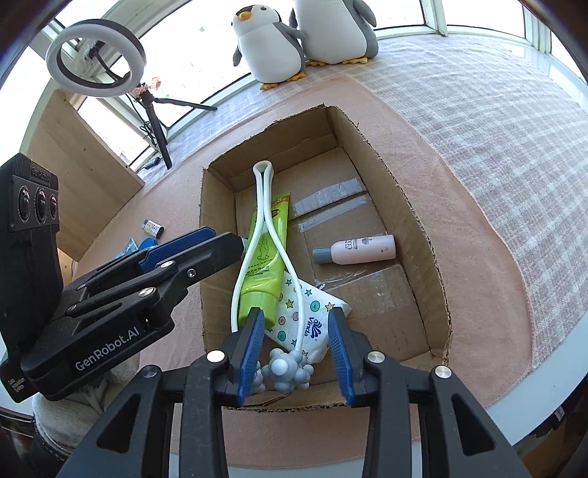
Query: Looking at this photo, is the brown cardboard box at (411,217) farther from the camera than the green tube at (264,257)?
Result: No.
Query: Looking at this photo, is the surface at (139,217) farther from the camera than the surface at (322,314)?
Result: Yes.
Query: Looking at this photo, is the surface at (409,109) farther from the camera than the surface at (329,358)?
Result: Yes.
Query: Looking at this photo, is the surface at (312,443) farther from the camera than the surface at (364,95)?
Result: No.
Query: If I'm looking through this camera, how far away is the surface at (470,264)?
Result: 15.8 centimetres.
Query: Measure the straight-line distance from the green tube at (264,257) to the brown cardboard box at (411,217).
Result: 12.0 centimetres.
